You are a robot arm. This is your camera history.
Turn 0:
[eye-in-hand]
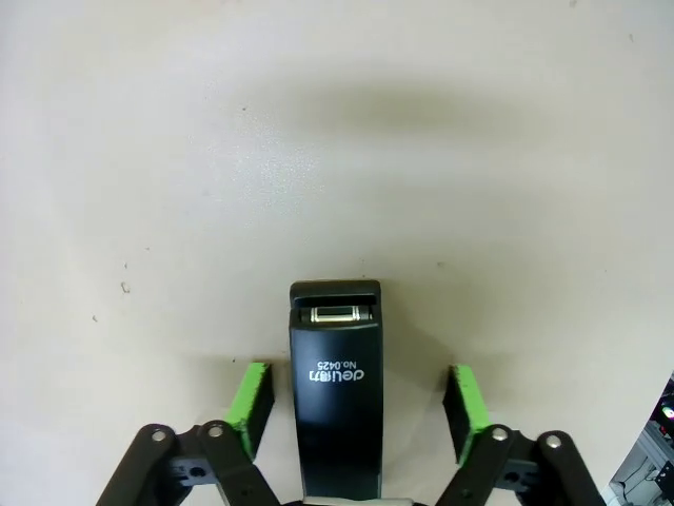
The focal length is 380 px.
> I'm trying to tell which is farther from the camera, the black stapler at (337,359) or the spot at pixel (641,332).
spot at pixel (641,332)
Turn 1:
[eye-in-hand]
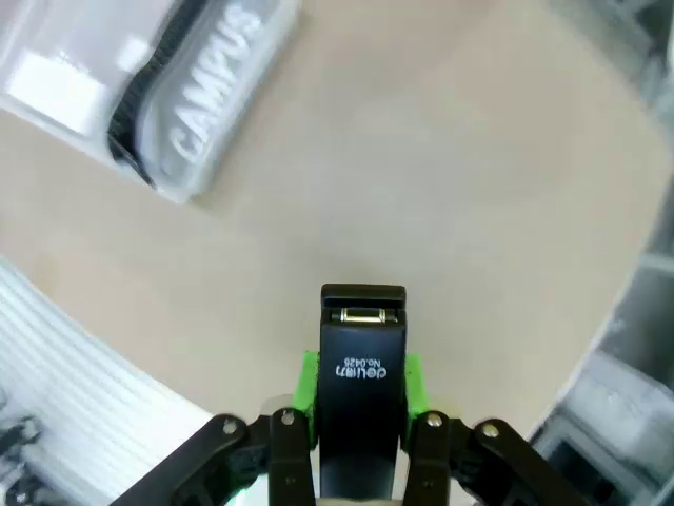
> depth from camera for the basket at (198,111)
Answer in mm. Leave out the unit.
291
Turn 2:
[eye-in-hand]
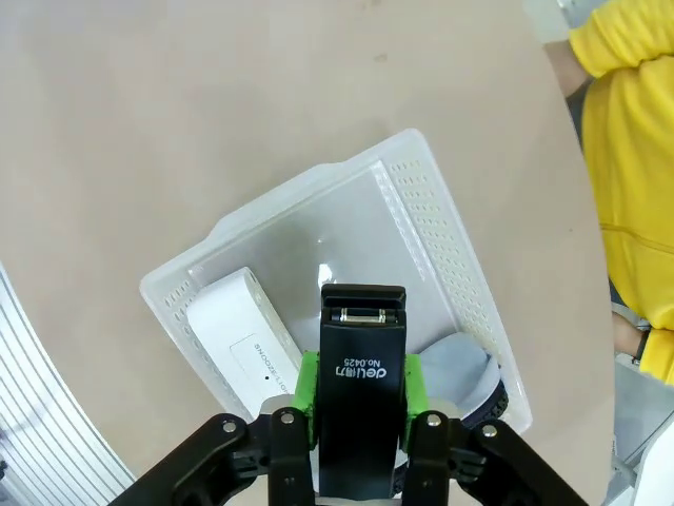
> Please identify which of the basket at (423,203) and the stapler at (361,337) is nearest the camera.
stapler
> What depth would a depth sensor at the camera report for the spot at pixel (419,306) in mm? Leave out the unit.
342
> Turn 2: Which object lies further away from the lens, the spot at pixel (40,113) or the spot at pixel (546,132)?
spot at pixel (546,132)
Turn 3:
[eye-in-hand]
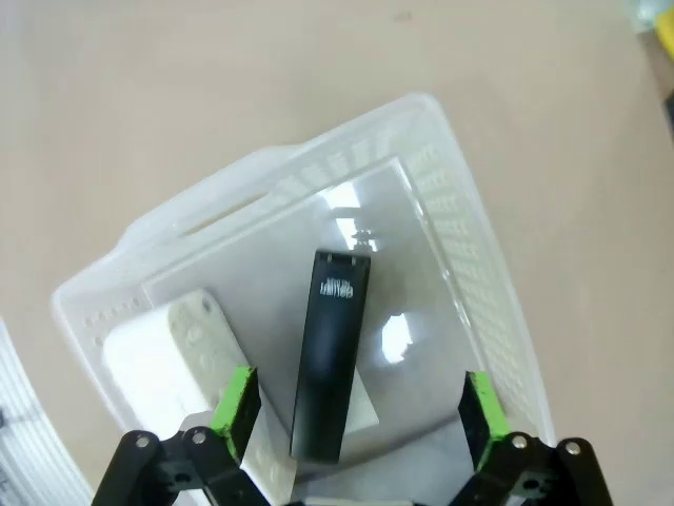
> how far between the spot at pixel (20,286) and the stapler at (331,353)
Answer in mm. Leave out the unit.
281
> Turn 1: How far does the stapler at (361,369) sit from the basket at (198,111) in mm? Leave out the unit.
269
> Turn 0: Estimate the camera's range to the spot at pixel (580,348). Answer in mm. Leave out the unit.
154
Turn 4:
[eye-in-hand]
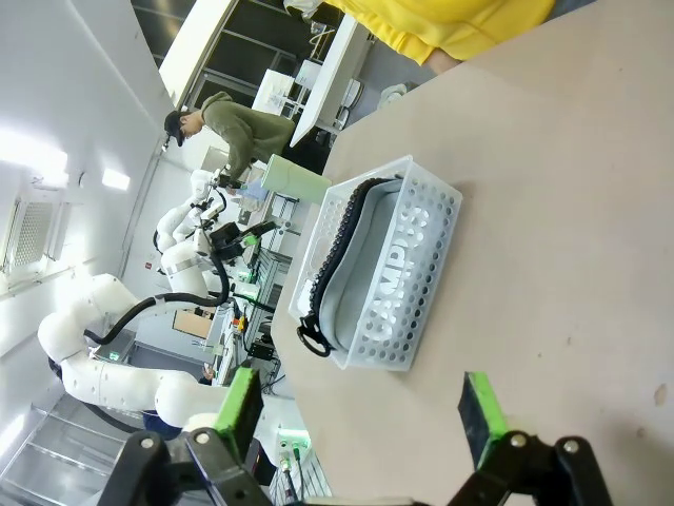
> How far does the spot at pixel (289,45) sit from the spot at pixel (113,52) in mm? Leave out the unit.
3208
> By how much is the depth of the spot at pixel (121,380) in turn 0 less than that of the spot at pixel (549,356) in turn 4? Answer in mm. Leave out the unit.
65
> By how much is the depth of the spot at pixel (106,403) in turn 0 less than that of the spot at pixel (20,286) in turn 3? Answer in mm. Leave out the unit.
87
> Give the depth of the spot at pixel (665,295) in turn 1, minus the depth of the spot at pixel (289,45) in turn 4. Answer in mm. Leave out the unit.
-3744
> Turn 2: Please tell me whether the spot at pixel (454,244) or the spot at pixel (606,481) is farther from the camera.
spot at pixel (606,481)
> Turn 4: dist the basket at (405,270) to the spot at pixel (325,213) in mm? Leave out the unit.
272
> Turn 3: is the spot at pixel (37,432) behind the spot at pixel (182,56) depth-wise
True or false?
True
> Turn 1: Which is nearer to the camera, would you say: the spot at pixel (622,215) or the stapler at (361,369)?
stapler at (361,369)
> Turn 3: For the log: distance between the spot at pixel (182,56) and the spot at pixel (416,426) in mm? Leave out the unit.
298
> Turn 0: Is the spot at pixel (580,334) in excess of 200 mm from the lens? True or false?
False
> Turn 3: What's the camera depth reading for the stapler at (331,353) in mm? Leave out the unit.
192
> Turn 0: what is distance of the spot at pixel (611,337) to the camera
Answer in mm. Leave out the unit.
153
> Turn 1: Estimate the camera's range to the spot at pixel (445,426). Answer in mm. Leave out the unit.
99
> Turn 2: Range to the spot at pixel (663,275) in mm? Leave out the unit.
323
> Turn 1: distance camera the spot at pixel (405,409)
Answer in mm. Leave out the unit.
113
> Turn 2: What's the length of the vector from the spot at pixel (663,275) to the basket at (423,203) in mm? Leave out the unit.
318
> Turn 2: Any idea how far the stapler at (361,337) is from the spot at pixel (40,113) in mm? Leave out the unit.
352
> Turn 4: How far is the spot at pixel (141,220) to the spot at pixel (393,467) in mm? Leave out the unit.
5610
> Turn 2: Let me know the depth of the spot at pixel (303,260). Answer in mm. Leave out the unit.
318
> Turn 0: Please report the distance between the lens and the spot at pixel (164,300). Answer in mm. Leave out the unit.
143
